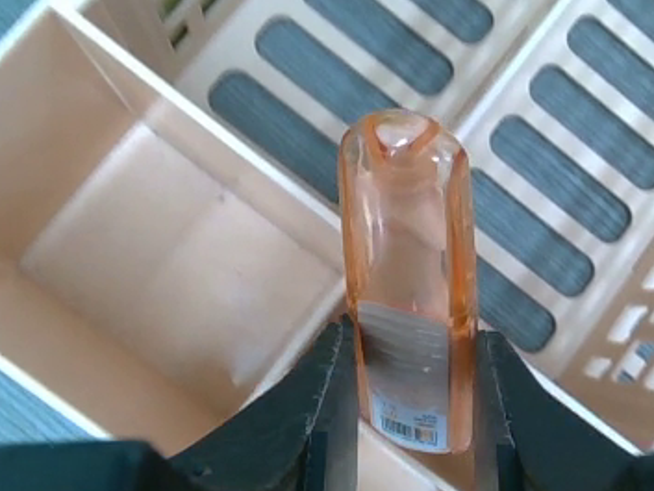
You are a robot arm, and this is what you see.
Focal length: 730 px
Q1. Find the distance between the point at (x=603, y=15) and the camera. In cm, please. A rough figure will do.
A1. Roughly 25cm.

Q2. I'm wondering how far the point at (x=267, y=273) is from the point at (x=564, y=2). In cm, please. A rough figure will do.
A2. Looks like 14cm.

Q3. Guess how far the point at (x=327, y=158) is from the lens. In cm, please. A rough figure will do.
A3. 24cm.

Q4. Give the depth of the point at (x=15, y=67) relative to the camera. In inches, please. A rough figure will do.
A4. 6in or so.

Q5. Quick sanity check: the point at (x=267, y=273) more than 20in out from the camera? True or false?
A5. False

